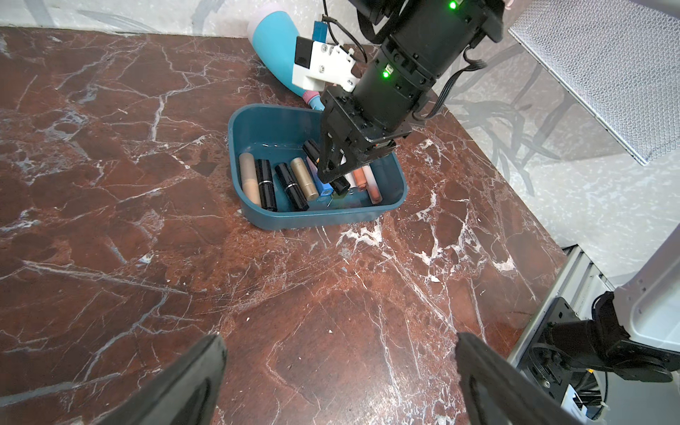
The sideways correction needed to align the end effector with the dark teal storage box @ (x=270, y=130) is 10.2cm to the left.
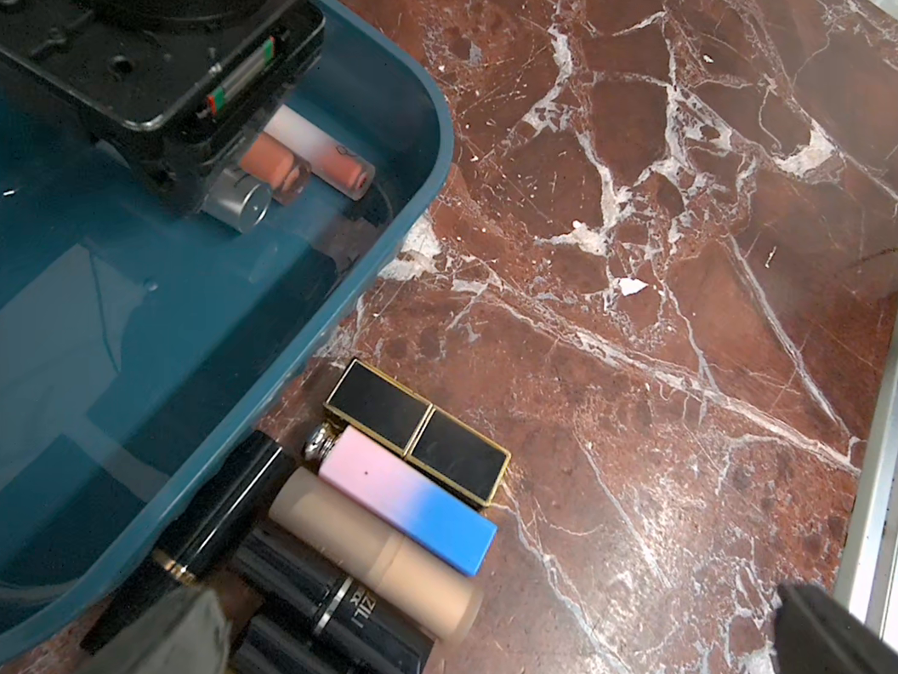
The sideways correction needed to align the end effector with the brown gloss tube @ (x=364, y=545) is 4.7cm to the left.
